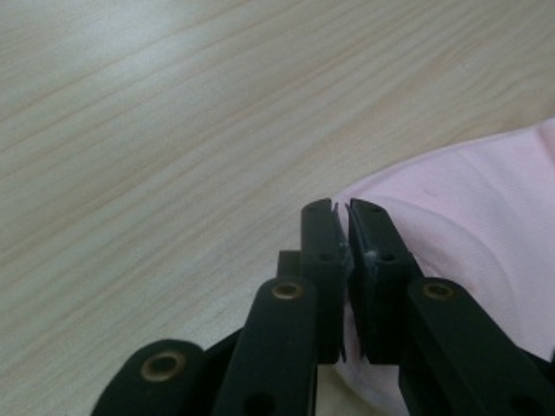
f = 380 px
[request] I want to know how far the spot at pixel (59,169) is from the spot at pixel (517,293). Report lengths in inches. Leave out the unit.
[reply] 5.6
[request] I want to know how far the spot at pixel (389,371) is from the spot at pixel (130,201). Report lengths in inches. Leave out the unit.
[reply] 3.6
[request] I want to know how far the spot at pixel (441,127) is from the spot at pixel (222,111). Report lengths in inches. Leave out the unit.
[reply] 3.2
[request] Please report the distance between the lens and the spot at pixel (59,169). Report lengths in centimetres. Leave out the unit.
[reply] 13.0
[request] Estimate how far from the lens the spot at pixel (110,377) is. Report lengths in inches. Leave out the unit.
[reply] 4.0
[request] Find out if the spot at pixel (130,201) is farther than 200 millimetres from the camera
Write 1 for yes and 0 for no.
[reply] 0
